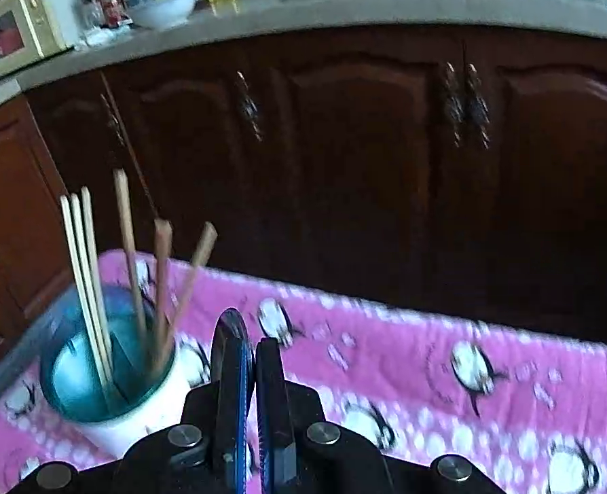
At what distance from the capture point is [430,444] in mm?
314

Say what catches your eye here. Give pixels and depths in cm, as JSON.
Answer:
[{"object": "microwave", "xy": [20, 28], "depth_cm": 104.0}, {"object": "small table", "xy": [576, 409], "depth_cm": 27.7}]

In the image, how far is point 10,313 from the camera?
1.072m

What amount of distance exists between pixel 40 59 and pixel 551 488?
1609 millimetres

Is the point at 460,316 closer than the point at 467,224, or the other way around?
the point at 467,224

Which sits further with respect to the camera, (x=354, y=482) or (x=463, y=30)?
(x=463, y=30)

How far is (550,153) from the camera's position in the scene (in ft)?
2.060

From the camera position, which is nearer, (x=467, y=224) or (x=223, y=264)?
(x=467, y=224)

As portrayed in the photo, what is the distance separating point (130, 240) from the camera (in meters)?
0.307

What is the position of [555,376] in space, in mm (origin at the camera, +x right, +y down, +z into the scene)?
(216, 106, 295)

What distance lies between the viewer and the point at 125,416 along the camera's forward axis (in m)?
0.256

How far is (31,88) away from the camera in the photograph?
97.2 cm

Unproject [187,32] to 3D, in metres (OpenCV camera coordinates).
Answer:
(-0.214, -0.417, 0.715)

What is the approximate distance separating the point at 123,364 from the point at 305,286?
75.7cm

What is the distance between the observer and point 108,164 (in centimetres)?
106.0

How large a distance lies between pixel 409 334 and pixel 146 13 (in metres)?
0.840

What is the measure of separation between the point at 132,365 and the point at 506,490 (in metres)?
0.338

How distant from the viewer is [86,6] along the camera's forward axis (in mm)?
1039
